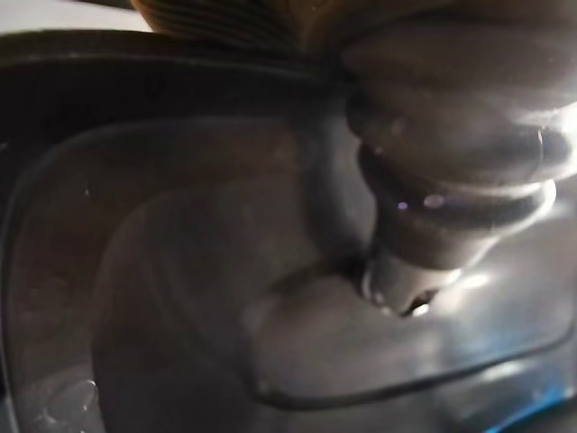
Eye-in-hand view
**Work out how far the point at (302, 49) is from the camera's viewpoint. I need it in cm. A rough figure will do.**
~7 centimeters

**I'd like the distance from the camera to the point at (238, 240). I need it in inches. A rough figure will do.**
~4 inches

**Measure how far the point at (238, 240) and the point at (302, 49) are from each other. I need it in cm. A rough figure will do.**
~7 centimeters

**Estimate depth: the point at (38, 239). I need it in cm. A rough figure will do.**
~9 centimeters

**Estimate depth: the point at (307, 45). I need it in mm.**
~72 millimeters

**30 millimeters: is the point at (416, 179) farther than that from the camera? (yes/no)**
Yes

